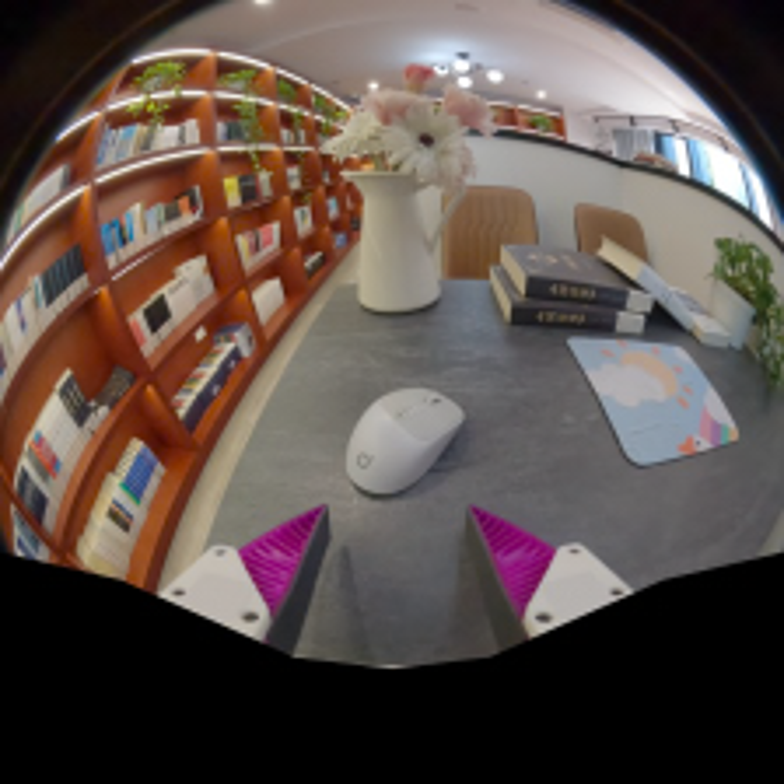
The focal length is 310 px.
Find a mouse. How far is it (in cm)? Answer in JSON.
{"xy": [397, 442], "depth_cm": 21.2}
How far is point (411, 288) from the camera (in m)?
0.414
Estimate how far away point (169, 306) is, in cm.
109.2
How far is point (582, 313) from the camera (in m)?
0.353
